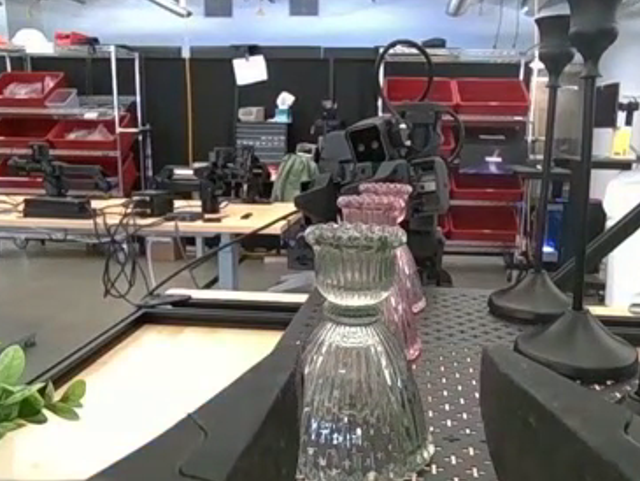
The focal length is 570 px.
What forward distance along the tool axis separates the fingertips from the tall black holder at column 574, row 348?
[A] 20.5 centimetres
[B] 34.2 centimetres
[A] 20.5 centimetres

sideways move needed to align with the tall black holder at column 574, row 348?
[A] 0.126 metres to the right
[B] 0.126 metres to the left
[A] 0.126 metres to the right

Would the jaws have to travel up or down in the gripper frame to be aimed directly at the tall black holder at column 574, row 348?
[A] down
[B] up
[A] down

